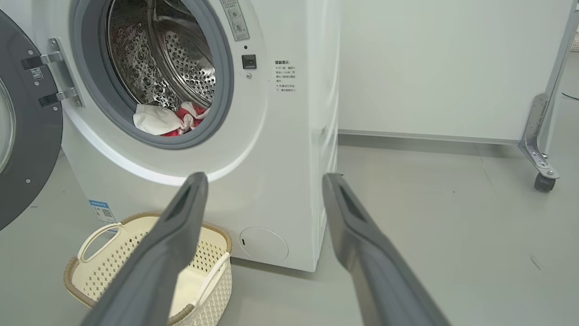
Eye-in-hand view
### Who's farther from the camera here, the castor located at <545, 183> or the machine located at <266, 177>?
castor

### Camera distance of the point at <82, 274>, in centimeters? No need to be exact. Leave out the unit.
49

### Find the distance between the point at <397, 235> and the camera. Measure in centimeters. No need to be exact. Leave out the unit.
74

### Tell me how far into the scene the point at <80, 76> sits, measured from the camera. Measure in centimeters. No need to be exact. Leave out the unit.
51

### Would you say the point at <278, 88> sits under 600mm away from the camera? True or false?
True.

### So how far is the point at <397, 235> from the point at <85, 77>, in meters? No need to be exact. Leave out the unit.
0.76

